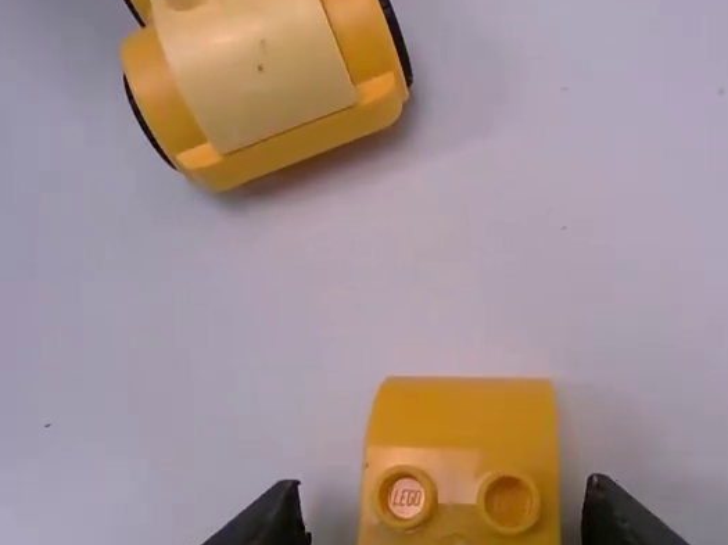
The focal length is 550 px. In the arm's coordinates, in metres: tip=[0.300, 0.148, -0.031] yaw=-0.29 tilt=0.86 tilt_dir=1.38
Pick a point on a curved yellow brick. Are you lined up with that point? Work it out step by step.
Curved yellow brick: at (459, 450)
Going straight down, the gripper lands at: (443, 509)
Offset right in the picture ~ 0.004 m
Offset up in the picture ~ 0.008 m
Picture right, in the arm's axes = (cos(yaw), sin(yaw)) = (cos(-0.29), sin(-0.29)) = (0.958, -0.286)
Picture up, in the arm's axes = (-sin(yaw), cos(yaw)) = (0.286, 0.958)
Move = offset right * picture right + offset up * picture up = 0.004 * (0.958, -0.286) + 0.008 * (0.286, 0.958) = (0.006, 0.007) m
Goal = tip + move = (0.300, 0.148) + (0.006, 0.007) = (0.306, 0.155) m
Distance to move = sqrt(0.006**2 + 0.007**2) = 0.009 m
Lined up (within 0.02 m)? 0.009 < 0.02, so yes
